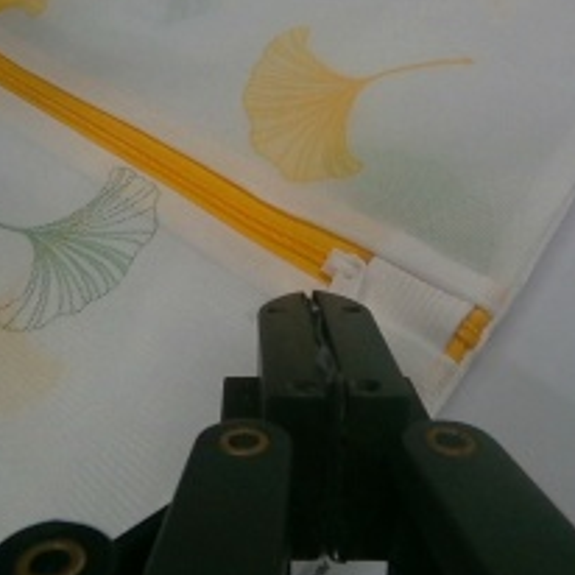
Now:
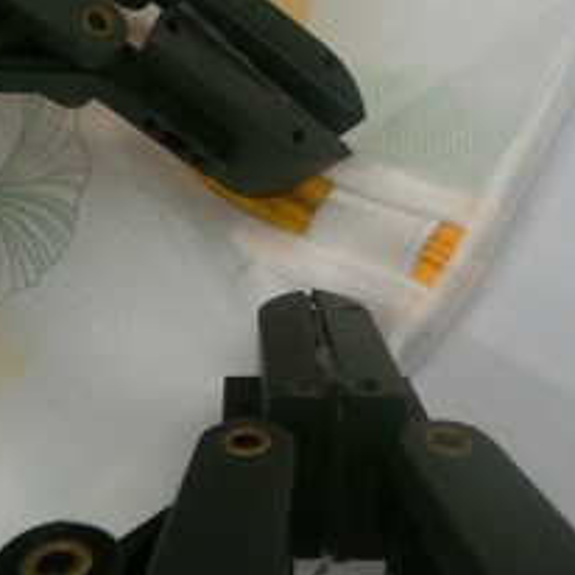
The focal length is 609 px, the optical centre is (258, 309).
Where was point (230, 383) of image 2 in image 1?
on the gripper
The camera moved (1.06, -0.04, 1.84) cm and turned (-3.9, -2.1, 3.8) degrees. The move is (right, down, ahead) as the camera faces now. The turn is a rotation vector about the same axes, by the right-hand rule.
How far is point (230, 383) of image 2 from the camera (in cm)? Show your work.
In image 1: it moves with the camera, so can't triangulate
Depth by eye ≈ 8.6 cm
